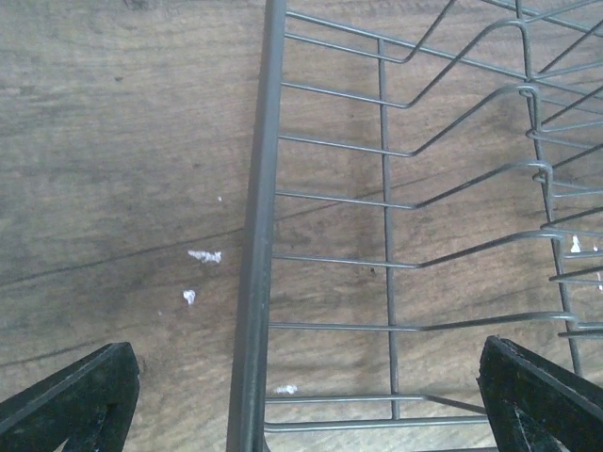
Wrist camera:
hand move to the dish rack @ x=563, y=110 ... right 7.4 in, then up 1.5 in, then forward 8.2 in
